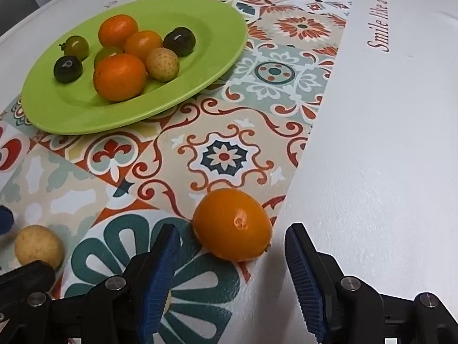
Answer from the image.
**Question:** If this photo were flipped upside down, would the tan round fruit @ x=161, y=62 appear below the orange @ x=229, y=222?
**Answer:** Yes

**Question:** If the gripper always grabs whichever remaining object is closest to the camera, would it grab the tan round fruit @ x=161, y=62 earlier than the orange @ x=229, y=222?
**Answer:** No

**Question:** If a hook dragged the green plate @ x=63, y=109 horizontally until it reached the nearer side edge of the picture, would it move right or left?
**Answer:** Left

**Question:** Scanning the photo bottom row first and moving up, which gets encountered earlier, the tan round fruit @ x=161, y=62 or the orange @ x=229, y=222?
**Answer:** The orange

